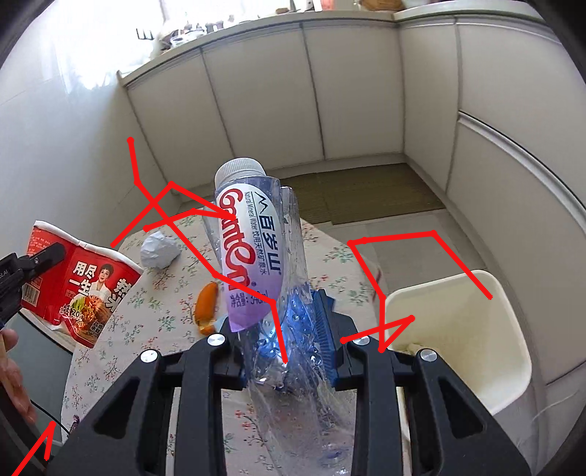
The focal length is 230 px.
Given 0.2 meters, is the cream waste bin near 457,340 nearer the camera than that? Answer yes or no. no
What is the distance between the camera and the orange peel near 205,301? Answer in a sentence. The image puts the orange peel near 205,301 at a depth of 0.317 meters.
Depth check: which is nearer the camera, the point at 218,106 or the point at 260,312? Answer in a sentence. Of the point at 218,106 and the point at 260,312, the shallower in depth is the point at 260,312.
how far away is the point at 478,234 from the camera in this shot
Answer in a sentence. The distance from the camera to the point at 478,234 is 0.536 meters.
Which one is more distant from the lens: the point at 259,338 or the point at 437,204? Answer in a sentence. Between the point at 259,338 and the point at 437,204, the more distant from the lens is the point at 437,204.
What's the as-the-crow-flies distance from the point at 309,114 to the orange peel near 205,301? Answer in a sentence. The point at 309,114 and the orange peel near 205,301 sit about 0.837 meters from each other.
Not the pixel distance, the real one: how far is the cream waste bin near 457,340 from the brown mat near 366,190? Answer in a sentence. Measured in 3D, the distance from the cream waste bin near 457,340 to the brown mat near 366,190 is 0.711 meters.
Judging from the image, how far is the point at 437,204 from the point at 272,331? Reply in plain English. Straight-line distance, the point at 437,204 to the point at 272,331: 0.939 meters.
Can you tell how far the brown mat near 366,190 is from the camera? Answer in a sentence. From where the picture was taken, the brown mat near 366,190 is about 0.906 meters away.
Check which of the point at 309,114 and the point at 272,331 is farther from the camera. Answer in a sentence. Of the pair the point at 309,114 and the point at 272,331, the one farther out is the point at 309,114.
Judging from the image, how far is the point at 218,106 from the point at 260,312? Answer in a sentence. The 3D distance between the point at 218,106 and the point at 260,312 comes to 0.958 meters.
